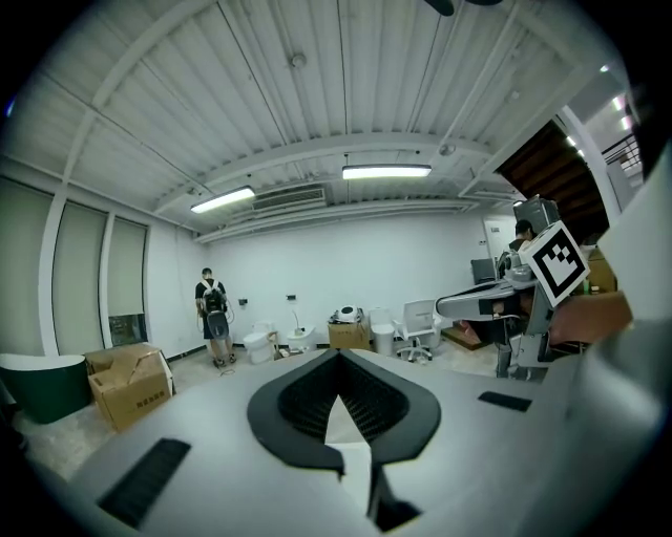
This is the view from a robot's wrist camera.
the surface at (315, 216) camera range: 279 centimetres
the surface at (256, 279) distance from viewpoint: 317 centimetres
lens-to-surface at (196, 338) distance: 265 centimetres
